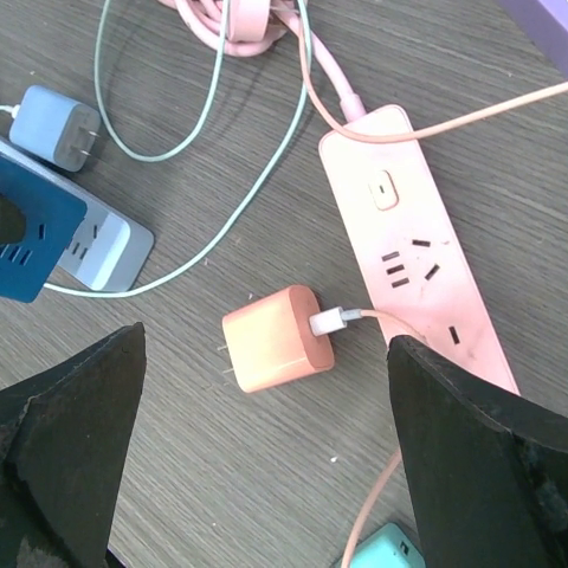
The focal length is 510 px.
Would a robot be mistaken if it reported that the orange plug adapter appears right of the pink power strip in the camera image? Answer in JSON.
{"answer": "yes"}
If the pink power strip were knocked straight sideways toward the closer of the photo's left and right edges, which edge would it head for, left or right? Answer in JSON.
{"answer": "right"}
